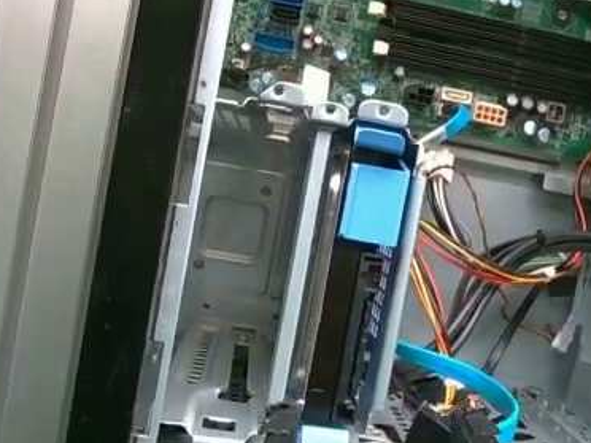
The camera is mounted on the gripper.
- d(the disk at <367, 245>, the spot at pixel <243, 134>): 16.5cm.
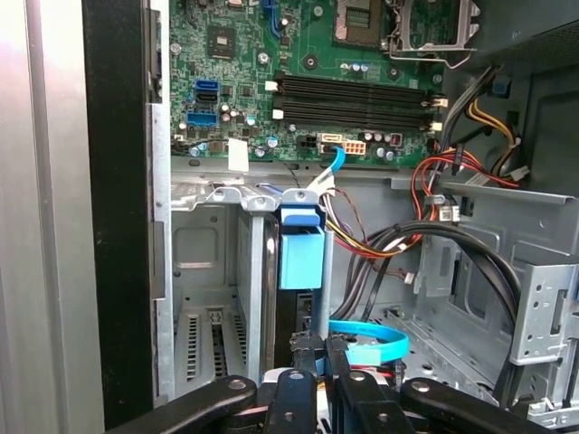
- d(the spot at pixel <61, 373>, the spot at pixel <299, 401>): 31.1cm.
